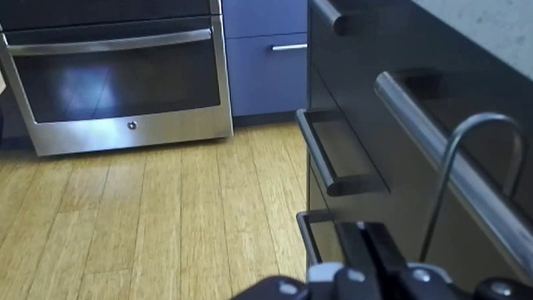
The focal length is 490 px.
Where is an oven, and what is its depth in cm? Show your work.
Position in the image: (106, 34)
Edges: (0, 63), (223, 42)
Size in the image = √((223 - 0)² + (63 - 42)²) = 224 px
Actual size ≈ 71.9 cm
Distance = focal length · actual size / size in the image = 490 · 71.9 / 224 = 157.3 cm
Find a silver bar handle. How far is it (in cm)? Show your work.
Position in the image: (201, 34)
Edges: (9, 52), (211, 35)
Size in the image = √((211 - 9)² + (52 - 35)²) = 203 px
Actual size ≈ 64.5 cm
Distance = focal length · actual size / size in the image = 490 · 64.5 / 203 = 155.7 cm
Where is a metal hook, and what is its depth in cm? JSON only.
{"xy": [454, 140], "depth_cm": 16.8}
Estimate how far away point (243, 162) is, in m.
1.71
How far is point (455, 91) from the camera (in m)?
0.24
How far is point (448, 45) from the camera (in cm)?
24.5
